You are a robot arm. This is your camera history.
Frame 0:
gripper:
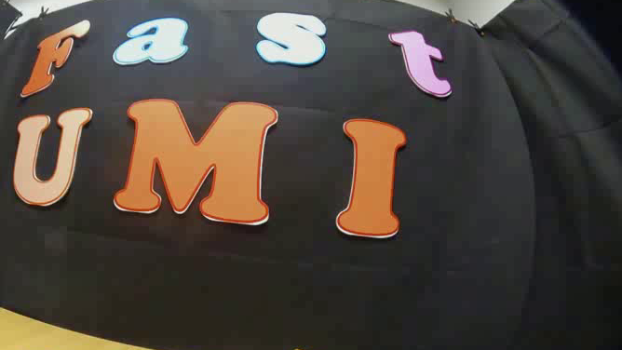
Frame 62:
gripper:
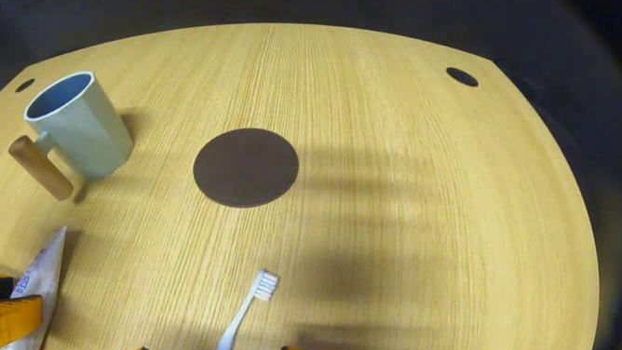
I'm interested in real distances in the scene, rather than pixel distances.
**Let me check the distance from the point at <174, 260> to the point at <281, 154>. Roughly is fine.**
13 cm

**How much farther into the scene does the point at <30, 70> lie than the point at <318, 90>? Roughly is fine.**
10 cm

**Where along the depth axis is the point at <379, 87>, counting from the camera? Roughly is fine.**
34 cm

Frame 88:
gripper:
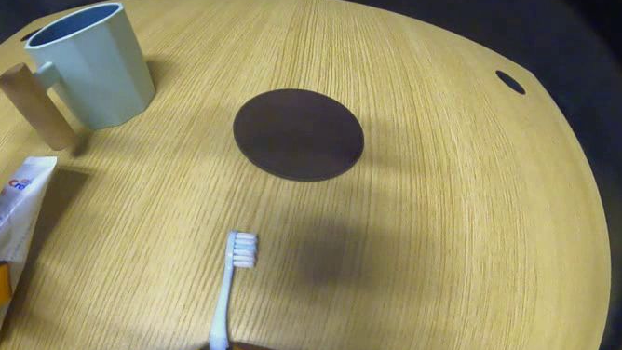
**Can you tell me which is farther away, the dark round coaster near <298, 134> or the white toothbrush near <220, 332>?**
the dark round coaster

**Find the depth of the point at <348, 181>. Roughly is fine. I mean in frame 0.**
65 cm

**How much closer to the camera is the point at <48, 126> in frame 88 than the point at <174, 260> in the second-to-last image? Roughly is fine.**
5 cm

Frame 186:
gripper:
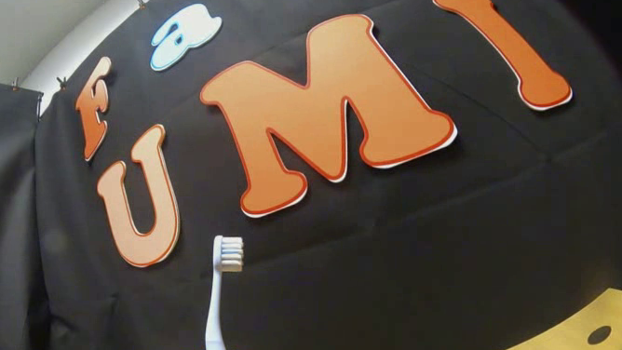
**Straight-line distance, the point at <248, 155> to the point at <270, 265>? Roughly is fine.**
21 cm

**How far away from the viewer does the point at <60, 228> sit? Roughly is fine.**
65 cm

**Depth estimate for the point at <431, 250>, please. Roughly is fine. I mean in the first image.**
65 cm

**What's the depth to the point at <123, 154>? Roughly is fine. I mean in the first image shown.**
59 cm

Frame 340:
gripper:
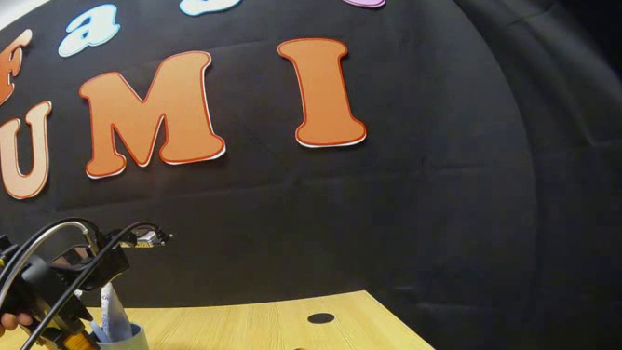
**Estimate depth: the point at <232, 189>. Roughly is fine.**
62 cm

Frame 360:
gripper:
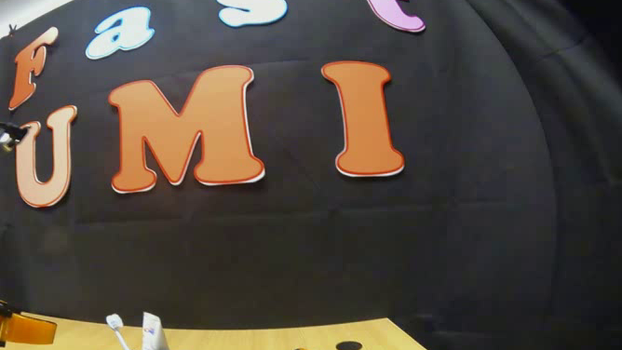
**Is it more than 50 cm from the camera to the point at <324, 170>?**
yes

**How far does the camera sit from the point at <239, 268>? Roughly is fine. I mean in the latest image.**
60 cm

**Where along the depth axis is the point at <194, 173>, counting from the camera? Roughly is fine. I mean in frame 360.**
60 cm

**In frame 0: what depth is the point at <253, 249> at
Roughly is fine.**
59 cm

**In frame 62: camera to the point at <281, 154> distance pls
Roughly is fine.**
24 cm

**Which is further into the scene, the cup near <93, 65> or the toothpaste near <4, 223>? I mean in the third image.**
the cup

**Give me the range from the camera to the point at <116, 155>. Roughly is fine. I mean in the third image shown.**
16 cm

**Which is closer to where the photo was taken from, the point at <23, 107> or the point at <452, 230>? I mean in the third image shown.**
the point at <23, 107>

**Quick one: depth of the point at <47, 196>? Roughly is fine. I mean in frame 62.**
19 cm

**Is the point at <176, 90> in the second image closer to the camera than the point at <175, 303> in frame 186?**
yes

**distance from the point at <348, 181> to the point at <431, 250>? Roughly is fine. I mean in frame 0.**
27 cm

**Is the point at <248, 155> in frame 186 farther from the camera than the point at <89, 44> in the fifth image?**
no

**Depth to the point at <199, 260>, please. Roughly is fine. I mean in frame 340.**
61 cm

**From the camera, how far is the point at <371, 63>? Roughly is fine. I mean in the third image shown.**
27 cm

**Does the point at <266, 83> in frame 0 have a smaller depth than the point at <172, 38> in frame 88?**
no

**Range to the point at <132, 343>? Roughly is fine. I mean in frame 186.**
51 cm

